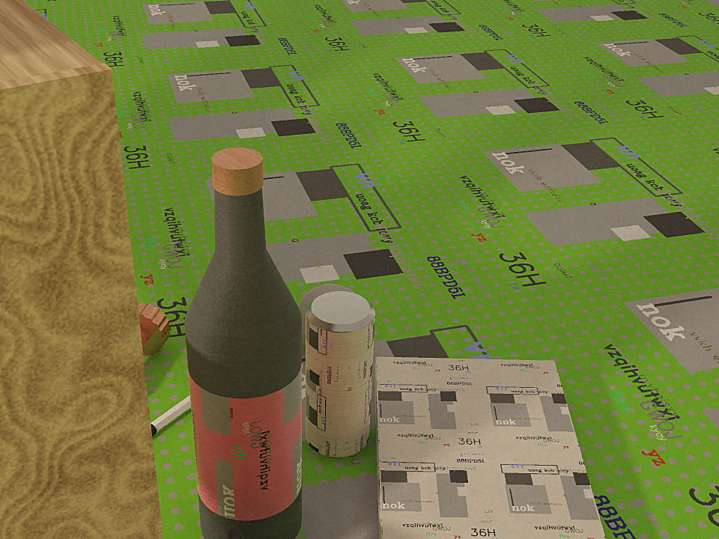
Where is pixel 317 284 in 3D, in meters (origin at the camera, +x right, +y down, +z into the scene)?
(-0.044, 0.015, 1.008)

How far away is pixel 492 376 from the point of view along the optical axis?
84.1cm

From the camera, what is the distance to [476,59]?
1.61 meters

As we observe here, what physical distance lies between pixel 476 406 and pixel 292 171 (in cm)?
52.0

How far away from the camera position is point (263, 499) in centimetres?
66.6

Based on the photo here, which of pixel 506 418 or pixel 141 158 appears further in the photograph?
pixel 141 158

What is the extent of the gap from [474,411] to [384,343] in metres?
0.15

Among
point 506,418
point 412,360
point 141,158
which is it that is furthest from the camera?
point 141,158

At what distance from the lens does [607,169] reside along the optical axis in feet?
4.15

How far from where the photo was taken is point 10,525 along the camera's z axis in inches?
19.92

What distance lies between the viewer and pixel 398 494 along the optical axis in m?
0.72

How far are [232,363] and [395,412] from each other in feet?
0.76

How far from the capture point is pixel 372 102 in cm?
143.2

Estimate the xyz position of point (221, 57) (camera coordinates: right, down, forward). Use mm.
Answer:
(-226, -348, 1577)

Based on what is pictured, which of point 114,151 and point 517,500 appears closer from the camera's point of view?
point 114,151

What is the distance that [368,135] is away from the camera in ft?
4.37

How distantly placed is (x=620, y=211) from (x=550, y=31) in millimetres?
681
